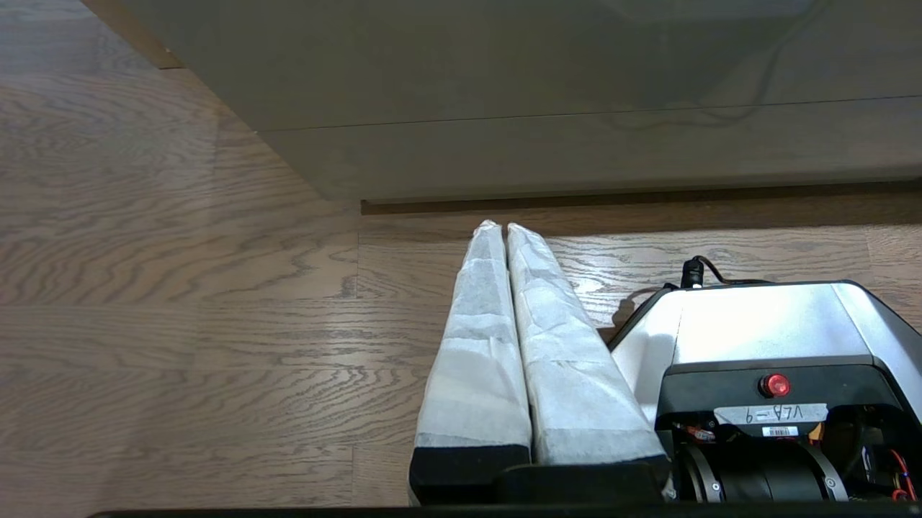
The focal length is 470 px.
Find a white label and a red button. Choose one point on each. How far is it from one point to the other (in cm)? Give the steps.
White label: at (766, 414), depth ≈ 55.8 cm
Red button: at (776, 385), depth ≈ 55.4 cm
Offset in the image plane ≈ 3.7 cm
Depth offset = 55.8 − 55.4 = 0.4 cm
Distance = √(offset in the image plane² + depth offset²) = √(3.7² + 0.4²) = 3.7 cm
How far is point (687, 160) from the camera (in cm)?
71.1
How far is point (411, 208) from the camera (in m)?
0.893
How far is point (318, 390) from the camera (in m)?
0.830
